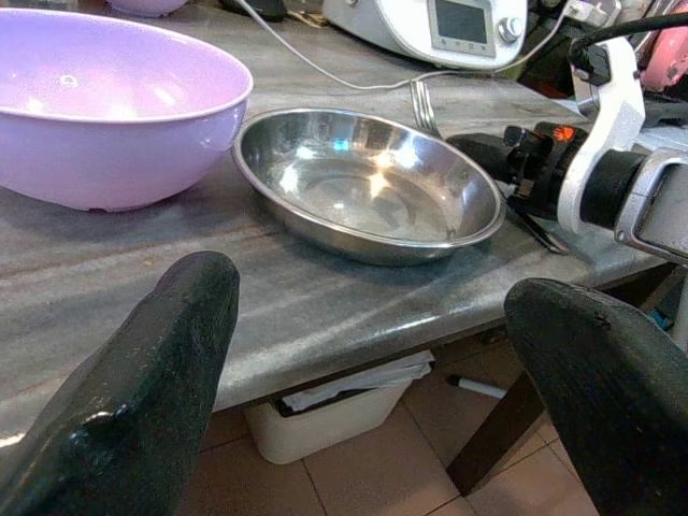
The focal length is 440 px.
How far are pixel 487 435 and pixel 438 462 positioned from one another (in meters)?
0.20

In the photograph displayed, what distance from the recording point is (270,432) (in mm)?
772

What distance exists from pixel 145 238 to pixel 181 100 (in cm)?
9.8

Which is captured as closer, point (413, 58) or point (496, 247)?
point (496, 247)

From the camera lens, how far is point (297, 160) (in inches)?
11.11

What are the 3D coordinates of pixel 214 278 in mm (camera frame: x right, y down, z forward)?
(-26, 4, 87)

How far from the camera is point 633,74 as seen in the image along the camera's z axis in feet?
0.84

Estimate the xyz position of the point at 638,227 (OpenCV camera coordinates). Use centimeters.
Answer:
(16.5, -1.9, 24.6)

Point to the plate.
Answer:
[366, 183]

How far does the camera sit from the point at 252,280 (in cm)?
20.8

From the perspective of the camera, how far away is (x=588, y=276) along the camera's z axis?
28.1 centimetres

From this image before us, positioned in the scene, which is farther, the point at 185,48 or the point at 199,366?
the point at 185,48

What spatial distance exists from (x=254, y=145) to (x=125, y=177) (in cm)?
8.7

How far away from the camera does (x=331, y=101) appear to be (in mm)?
426

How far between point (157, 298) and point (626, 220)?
259mm

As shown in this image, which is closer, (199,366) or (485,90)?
(199,366)

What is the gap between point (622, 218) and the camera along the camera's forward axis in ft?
0.81

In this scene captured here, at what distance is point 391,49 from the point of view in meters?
0.61
